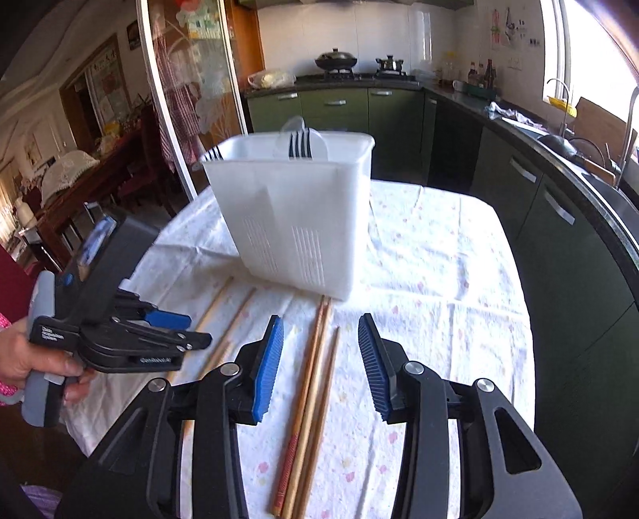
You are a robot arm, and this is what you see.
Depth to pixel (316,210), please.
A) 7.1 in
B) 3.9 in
A
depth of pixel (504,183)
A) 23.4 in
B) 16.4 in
A
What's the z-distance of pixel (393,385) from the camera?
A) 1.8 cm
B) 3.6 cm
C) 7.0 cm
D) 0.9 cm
C
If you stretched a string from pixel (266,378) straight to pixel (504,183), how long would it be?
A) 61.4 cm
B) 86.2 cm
B
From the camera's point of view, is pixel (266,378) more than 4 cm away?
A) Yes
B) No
A
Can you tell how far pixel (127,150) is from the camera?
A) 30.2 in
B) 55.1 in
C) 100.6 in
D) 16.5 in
B
